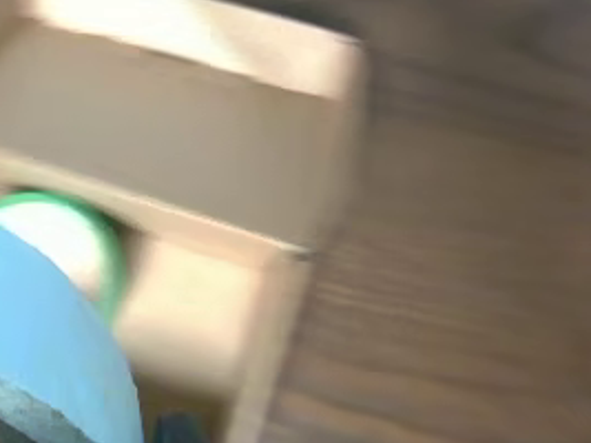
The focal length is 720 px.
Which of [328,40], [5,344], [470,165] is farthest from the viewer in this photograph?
[470,165]

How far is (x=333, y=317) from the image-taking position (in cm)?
42.7

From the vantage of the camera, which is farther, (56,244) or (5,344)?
(56,244)

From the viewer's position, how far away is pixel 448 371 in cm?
43.2

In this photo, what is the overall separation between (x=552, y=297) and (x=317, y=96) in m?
0.173

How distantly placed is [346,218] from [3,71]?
214 millimetres

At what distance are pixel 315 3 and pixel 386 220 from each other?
0.140 metres

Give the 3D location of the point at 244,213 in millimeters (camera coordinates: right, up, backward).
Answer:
(-25, 4, -336)

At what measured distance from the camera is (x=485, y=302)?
0.440 meters

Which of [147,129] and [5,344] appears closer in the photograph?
[5,344]

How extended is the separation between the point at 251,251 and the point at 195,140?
6.3 centimetres

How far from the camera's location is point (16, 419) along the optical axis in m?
0.063

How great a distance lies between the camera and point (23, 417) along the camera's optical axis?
6.4 centimetres

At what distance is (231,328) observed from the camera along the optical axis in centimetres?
41.8

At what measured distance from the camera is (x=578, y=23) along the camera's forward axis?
1.549ft

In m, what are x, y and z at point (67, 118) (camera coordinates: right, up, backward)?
(-0.117, 0.053, -0.354)

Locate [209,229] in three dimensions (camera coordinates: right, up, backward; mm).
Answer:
(-42, -4, -341)

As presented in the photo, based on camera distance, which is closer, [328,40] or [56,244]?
[56,244]

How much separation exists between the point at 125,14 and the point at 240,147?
12.0 centimetres

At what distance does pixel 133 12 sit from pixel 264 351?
0.213 metres

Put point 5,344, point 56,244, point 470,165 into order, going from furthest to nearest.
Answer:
1. point 470,165
2. point 56,244
3. point 5,344

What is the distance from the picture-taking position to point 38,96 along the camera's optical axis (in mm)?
363

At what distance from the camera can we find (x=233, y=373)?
16.32 inches
